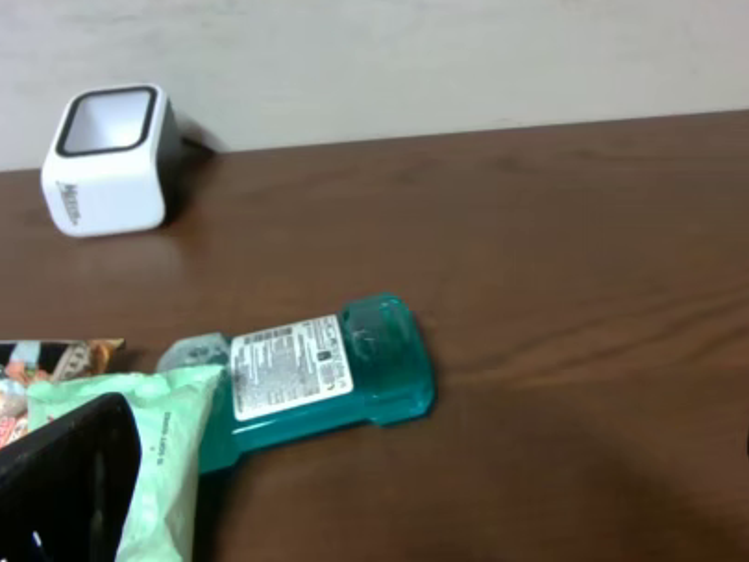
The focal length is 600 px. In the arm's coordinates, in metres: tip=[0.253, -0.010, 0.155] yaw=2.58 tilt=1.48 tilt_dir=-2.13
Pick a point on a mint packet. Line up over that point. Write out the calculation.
Mint packet: at (169, 396)
Where the gripper would land: below the image
Gap right in the image ≈ -0.125 m
Gap up in the image ≈ 0.126 m
Image right, in the arm's axes = (cos(yaw), sin(yaw)) = (cos(2.58), sin(2.58)) = (-0.846, 0.533)
Image up, in the arm's axes = (-sin(yaw), cos(yaw)) = (-0.533, -0.846)
Move = gap right × image right + gap up × image up = -0.125 × (-0.846, 0.533) + 0.126 × (-0.533, -0.846) = (0.039, -0.173) m
New position = tip + move = (0.253, -0.010) + (0.039, -0.173) = (0.292, -0.183) m
Length of the move = √(0.039² + (-0.173)²) = 0.177 m
Lined up before moving (within 0.02 m)? 0.177 ≥ 0.02, so no
